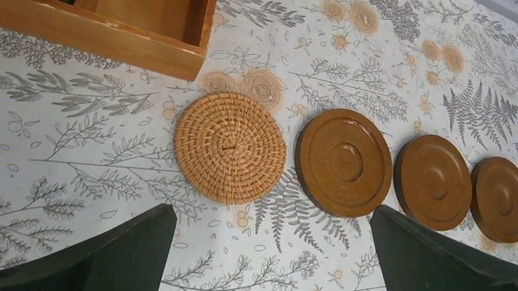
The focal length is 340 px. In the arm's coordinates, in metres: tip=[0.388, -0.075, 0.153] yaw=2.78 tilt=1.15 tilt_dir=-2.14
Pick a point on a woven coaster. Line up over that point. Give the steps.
Woven coaster: at (229, 143)
Going straight down, the gripper lands at: (201, 229)
Offset right in the picture ≈ 0.019 m
Offset up in the picture ≈ 0.072 m
Picture right, in the arm's axes = (cos(yaw), sin(yaw)) = (cos(2.78), sin(2.78)) = (-0.935, 0.354)
Picture up, in the arm's axes = (-sin(yaw), cos(yaw)) = (-0.354, -0.935)
Move = offset right × picture right + offset up × picture up = 0.019 × (-0.935, 0.354) + 0.072 × (-0.354, -0.935) = (-0.043, -0.061) m
New position = tip + move = (0.388, -0.075) + (-0.043, -0.061) = (0.345, -0.136) m
Length of the move = √((-0.043)² + (-0.061)²) = 0.075 m
Lined up before the move (within 0.02 m)? 0.075 ≥ 0.02, so no
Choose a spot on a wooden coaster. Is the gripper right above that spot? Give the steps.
Wooden coaster: at (343, 157)
Going straight down, the gripper lands at: (201, 229)
Offset right in the picture ≈ 0.135 m
Offset up in the picture ≈ 0.072 m
Picture right, in the arm's axes = (cos(yaw), sin(yaw)) = (cos(2.78), sin(2.78)) = (-0.935, 0.354)
Picture up, in the arm's axes = (-sin(yaw), cos(yaw)) = (-0.354, -0.935)
Move = offset right × picture right + offset up × picture up = 0.135 × (-0.935, 0.354) + 0.072 × (-0.354, -0.935) = (-0.152, -0.020) m
New position = tip + move = (0.388, -0.075) + (-0.152, -0.020) = (0.236, -0.095) m
Length of the move = √((-0.152)² + (-0.020)²) = 0.153 m
Lined up (within 0.02 m)? 0.153 ≥ 0.02, so no
